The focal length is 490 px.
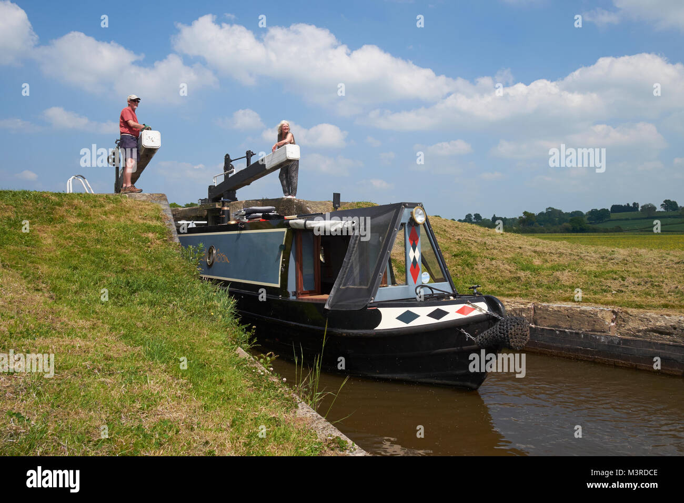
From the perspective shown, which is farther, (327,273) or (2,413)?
(327,273)

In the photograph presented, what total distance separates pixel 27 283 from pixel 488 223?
1875 centimetres

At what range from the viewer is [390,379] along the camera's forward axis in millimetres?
6875

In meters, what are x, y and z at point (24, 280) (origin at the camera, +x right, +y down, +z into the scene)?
(-4.02, 0.36, 6.20)

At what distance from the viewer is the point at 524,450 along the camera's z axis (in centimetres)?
512

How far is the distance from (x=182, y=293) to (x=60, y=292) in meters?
1.60

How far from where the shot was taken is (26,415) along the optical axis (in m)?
3.09

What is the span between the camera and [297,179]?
37.7 ft

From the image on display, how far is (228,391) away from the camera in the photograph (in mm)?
4285

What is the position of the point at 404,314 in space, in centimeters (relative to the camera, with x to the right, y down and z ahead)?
(85, 85, 663)

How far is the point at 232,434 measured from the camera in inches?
135

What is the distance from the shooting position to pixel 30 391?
3391 mm

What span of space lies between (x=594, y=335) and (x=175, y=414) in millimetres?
7307

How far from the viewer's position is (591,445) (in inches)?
205

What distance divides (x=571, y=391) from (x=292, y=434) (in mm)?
4925

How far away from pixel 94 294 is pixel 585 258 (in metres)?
11.9

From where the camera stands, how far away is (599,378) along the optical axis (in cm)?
753

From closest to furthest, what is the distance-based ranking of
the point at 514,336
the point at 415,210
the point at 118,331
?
the point at 118,331 < the point at 514,336 < the point at 415,210

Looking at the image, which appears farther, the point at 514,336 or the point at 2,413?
the point at 514,336

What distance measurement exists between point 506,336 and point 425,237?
6.52 feet

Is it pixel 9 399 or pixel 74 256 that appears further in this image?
pixel 74 256

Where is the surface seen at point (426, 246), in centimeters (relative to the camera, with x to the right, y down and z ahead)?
(128, -8, 745)

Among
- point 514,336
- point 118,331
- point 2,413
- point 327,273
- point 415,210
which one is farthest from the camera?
point 327,273
